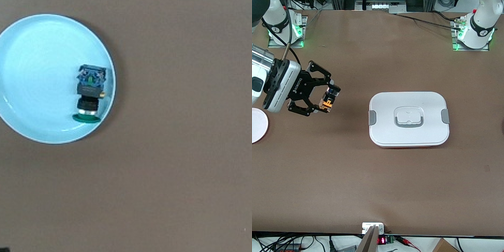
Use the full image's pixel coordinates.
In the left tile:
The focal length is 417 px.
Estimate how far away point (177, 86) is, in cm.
59.5
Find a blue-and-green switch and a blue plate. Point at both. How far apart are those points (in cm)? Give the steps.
Blue-and-green switch: at (91, 91), depth ≈ 57.2 cm
Blue plate: at (31, 87), depth ≈ 60.4 cm
Gap in the image plane ≈ 9.3 cm
Depth gap = 60.4 - 57.2 = 3.2 cm
Distance = √(gap in the image plane² + depth gap²) = √(9.3² + 3.2²) = 9.8 cm
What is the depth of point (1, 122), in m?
0.620
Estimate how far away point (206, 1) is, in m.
0.568
